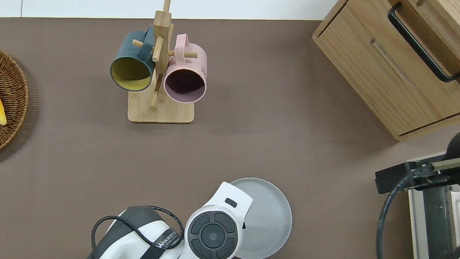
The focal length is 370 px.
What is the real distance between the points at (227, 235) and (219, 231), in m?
0.012
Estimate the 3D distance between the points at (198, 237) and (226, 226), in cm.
4.1
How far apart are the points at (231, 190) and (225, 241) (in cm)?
17.3
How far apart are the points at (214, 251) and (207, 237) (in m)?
0.020
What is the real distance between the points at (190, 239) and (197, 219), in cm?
2.9
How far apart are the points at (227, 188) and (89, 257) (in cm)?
27.9
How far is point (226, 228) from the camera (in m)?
0.510
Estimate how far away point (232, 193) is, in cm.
66.4
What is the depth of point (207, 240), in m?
0.504
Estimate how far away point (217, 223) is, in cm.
51.1
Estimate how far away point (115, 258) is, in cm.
52.2
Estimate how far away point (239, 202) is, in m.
0.658
